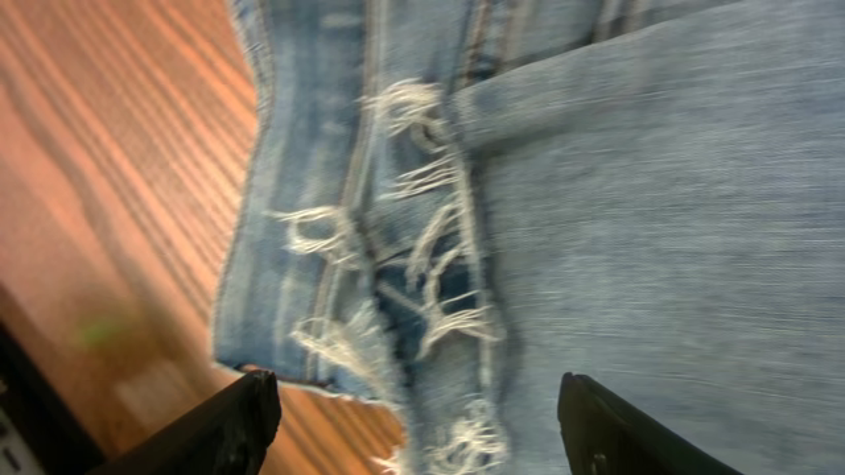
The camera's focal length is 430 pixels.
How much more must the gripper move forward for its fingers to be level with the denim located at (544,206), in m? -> ~0.076 meters
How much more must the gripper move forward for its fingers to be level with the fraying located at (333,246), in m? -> ~0.092 meters
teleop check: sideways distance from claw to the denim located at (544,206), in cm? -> 4.6 centimeters to the right
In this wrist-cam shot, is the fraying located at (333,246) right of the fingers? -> no
